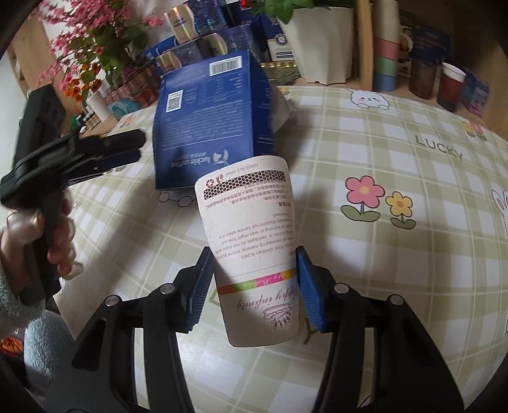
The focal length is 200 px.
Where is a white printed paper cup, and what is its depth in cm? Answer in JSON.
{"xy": [251, 222], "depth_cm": 10.6}
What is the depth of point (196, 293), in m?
0.080
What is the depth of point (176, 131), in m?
0.190
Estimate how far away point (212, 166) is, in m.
0.177
